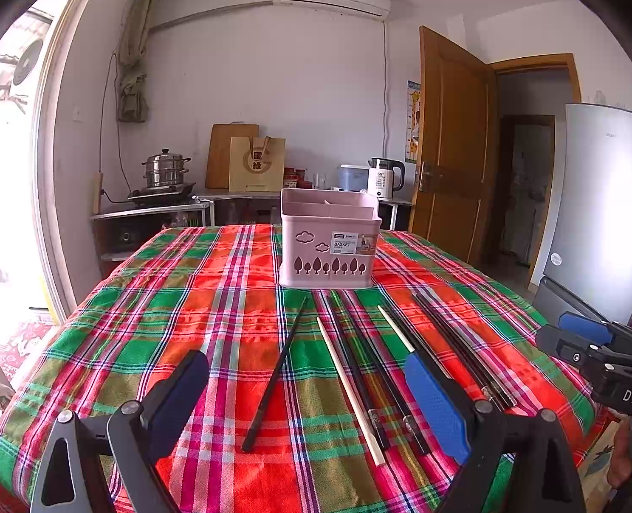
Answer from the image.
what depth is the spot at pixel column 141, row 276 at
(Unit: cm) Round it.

37 centimeters

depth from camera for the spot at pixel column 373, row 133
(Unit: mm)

1705 millimeters

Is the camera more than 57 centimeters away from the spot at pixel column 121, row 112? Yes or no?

yes

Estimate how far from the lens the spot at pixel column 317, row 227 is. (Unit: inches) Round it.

14 inches

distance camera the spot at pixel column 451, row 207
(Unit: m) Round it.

1.56 meters

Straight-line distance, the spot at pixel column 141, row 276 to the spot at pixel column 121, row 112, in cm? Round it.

158 centimeters

